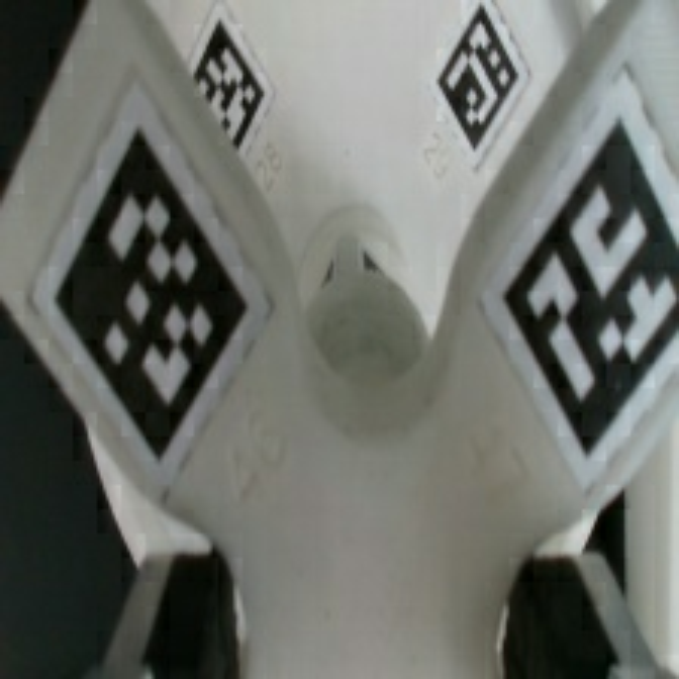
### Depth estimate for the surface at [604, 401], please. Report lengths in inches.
roughly 2.5 inches

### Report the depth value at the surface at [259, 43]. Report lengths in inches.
roughly 6.5 inches

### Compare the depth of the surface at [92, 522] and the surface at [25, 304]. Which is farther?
the surface at [92, 522]

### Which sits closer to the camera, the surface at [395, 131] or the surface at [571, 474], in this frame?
the surface at [571, 474]

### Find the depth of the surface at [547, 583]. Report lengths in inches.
roughly 2.9 inches

